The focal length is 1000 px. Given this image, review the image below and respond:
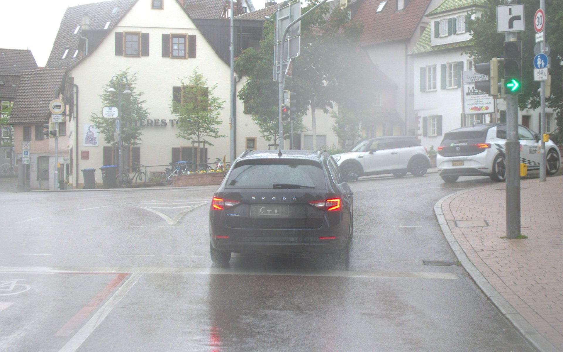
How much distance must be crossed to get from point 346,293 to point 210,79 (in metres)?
44.6

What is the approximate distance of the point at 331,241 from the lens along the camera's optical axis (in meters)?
11.6

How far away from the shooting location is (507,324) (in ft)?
31.1

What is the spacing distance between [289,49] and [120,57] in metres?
20.1

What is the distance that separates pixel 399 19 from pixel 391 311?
70885 mm

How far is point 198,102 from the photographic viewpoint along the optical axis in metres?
52.4

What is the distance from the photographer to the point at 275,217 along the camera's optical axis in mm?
11652

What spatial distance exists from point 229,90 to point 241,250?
144 feet

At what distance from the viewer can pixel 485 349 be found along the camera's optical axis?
8205 millimetres

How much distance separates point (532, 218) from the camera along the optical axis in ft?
59.4

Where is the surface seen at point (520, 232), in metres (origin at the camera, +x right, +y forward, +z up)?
(3.68, 15.33, -0.91)

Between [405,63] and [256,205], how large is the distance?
218ft

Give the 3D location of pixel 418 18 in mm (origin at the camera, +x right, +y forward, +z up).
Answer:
(10668, 76950, 11674)

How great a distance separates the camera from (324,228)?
1169cm

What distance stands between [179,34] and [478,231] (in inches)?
1563

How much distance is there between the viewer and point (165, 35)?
54.6 m

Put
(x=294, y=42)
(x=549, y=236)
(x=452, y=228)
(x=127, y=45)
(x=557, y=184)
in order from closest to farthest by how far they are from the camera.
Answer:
(x=549, y=236) < (x=452, y=228) < (x=557, y=184) < (x=294, y=42) < (x=127, y=45)

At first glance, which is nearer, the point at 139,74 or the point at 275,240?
the point at 275,240

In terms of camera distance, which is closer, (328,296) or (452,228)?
(328,296)

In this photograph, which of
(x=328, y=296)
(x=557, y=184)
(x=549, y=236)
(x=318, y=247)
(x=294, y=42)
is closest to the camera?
(x=328, y=296)

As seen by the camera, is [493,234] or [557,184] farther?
[557,184]

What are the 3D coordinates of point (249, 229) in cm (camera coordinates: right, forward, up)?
(-36, 1169, -66)

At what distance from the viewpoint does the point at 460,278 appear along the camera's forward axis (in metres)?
12.5
